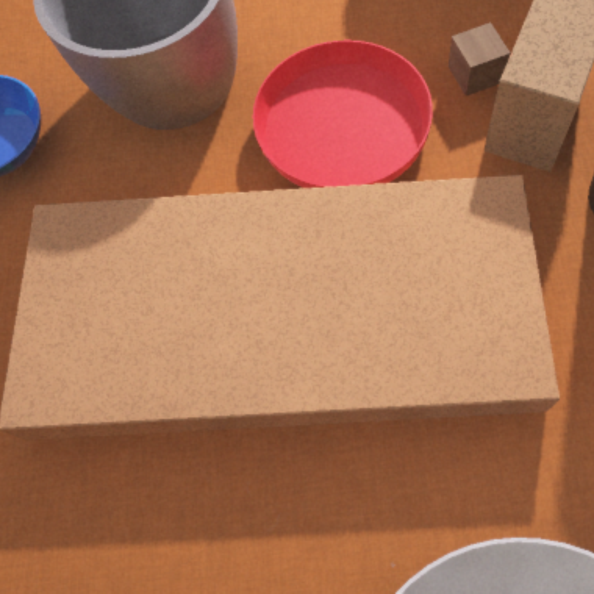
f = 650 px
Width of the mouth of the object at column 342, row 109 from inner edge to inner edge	0.10m
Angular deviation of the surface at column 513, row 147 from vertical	0 deg
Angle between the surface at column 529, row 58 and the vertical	90 deg
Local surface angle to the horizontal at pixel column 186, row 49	89 deg
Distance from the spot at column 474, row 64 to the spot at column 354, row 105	0.07m
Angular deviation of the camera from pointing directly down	23 deg
